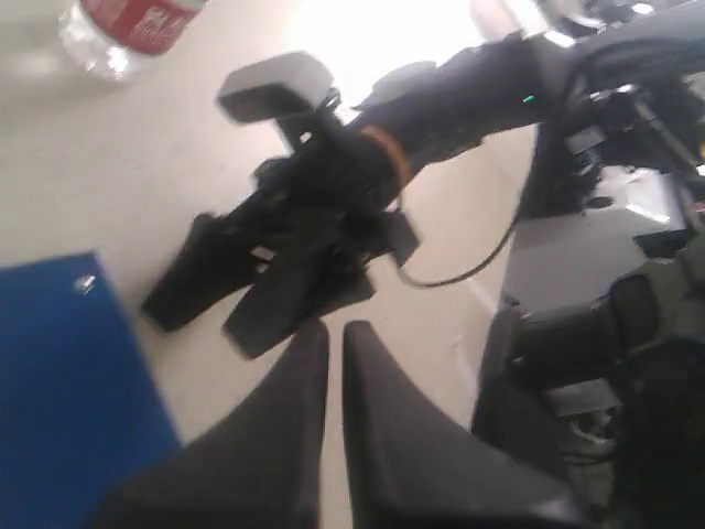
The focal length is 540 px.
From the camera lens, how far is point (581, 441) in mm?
573

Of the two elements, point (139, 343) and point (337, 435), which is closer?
point (139, 343)

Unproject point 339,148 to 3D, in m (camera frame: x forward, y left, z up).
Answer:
(0.276, 0.005, 0.047)

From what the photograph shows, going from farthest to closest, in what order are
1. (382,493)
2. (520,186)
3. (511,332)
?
1. (520,186)
2. (511,332)
3. (382,493)

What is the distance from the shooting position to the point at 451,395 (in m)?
0.490

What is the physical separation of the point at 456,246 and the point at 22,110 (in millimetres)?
440

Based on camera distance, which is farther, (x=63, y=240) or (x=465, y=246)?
(x=465, y=246)

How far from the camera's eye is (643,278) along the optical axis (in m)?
0.501

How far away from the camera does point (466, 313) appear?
571mm

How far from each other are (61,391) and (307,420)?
9.37 inches

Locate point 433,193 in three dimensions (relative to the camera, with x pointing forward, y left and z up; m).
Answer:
(0.636, -0.098, 0.055)

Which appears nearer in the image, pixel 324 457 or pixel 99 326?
pixel 99 326

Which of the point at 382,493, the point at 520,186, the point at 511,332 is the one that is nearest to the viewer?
the point at 382,493

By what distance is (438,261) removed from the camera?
0.575 meters

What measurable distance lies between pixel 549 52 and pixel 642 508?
17.78 inches

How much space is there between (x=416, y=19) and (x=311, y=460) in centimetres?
90.8

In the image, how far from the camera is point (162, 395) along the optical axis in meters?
0.302

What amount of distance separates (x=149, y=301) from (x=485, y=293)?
0.408m

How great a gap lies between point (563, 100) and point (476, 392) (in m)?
0.312

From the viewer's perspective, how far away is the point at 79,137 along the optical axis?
340mm

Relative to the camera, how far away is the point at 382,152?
0.934ft

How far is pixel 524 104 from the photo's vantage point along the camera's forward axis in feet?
0.914

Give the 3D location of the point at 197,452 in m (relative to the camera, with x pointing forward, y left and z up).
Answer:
(0.065, 0.018, -0.025)
